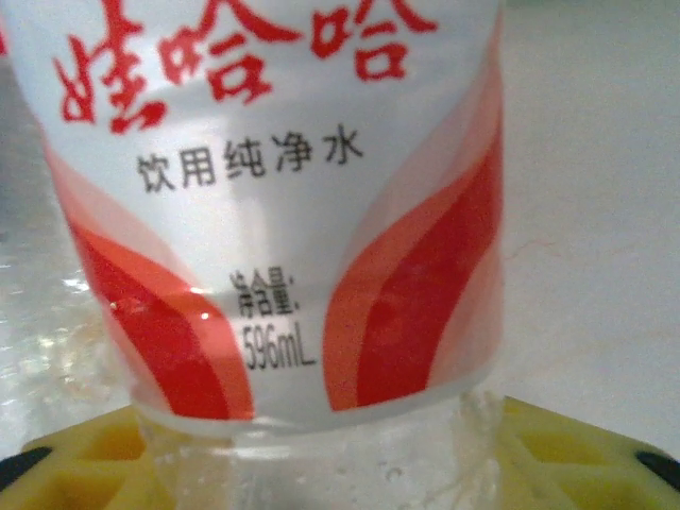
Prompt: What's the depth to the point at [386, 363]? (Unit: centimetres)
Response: 6.2

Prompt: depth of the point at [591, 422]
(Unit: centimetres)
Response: 14.7

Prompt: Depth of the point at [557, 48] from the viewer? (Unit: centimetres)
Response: 11.0

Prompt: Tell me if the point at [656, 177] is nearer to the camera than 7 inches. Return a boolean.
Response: true

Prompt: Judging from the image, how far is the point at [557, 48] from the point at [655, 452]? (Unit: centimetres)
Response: 9.8

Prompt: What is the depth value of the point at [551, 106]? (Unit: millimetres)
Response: 115

